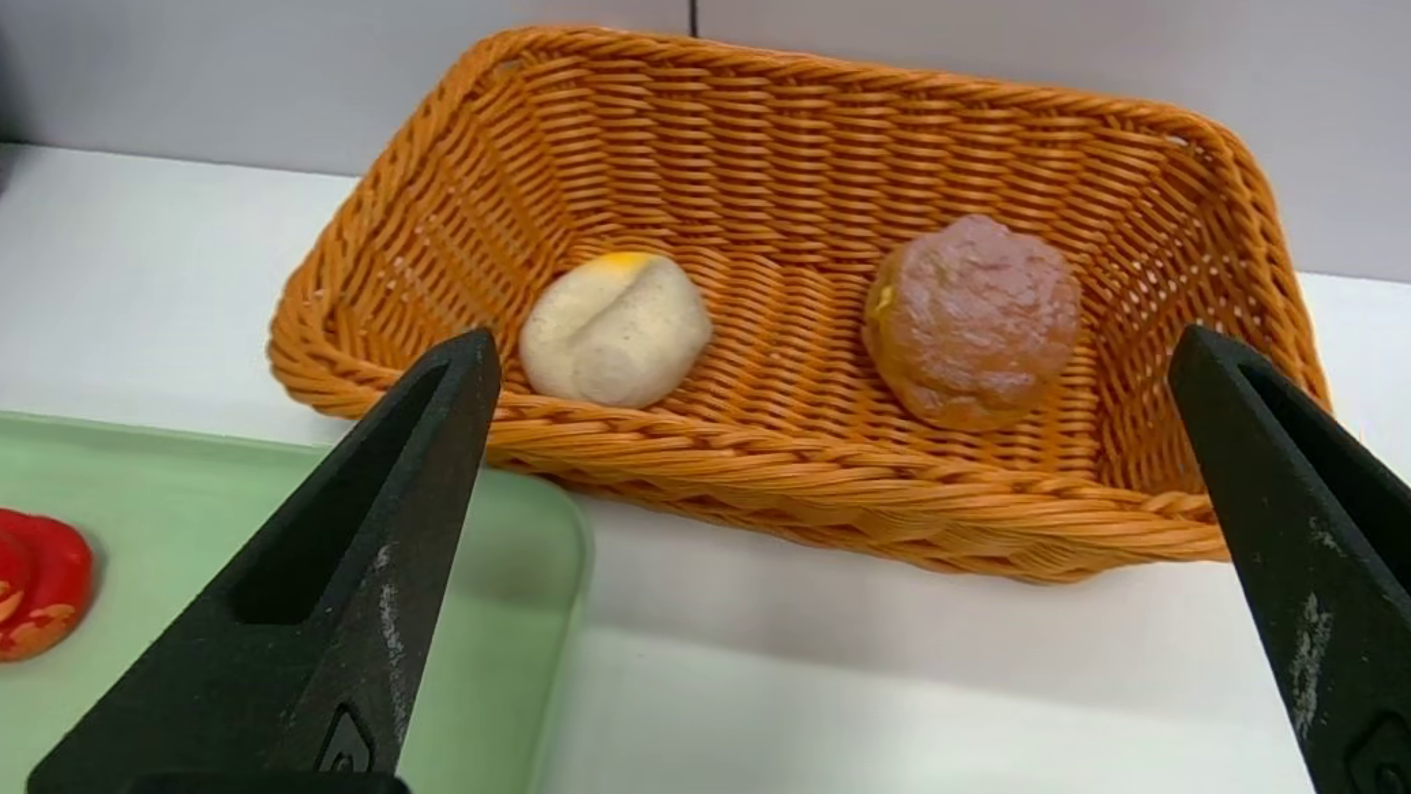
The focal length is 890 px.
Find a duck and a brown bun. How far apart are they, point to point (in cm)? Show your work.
Duck: pixel (6, 560), depth ≈ 25.6 cm
Brown bun: pixel (975, 296), depth ≈ 29.0 cm
Offset in the image plane ≈ 30.1 cm
Depth offset = 29.0 - 25.6 = 3.4 cm
Distance = sqrt(offset in the image plane^2 + depth offset^2) = sqrt(30.1^2 + 3.4^2) = 30.3 cm
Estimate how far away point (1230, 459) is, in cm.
10.7
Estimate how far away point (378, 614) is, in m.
0.09
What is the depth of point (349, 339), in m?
0.26
